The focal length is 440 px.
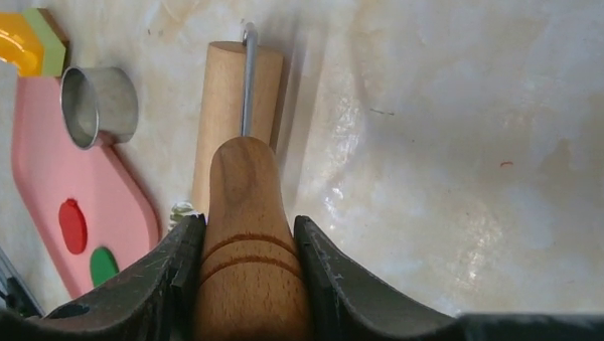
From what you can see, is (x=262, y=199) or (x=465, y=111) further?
(x=465, y=111)

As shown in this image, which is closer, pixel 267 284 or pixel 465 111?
pixel 267 284

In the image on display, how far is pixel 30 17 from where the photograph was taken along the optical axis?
1.313ft

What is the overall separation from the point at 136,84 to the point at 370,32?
21.4 cm

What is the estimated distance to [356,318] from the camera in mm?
71

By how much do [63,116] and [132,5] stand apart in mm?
116

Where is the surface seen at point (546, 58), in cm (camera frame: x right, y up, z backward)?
(8.6, 4.0, -16.1)

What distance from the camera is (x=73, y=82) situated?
13.88 inches

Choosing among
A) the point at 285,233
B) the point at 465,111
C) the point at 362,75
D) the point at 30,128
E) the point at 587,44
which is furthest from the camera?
the point at 30,128

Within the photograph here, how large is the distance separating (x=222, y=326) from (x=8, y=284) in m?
0.765

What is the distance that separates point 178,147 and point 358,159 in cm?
15.3

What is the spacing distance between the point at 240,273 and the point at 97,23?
347 millimetres

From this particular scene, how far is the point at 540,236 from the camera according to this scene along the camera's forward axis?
0.172m

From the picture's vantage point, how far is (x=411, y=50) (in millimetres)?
191

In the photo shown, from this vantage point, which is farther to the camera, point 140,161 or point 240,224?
point 140,161

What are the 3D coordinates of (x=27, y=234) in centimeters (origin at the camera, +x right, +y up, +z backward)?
(-39.9, -9.4, -59.8)

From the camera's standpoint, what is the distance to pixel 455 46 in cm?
18.0

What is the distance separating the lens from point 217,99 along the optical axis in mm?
224

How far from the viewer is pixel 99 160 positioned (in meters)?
0.401

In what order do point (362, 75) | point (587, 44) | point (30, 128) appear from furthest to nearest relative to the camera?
1. point (30, 128)
2. point (362, 75)
3. point (587, 44)

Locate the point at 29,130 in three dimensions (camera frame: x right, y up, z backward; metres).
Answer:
(-0.346, 0.051, -0.520)

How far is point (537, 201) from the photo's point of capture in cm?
17.1

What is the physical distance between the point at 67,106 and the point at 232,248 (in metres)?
0.322
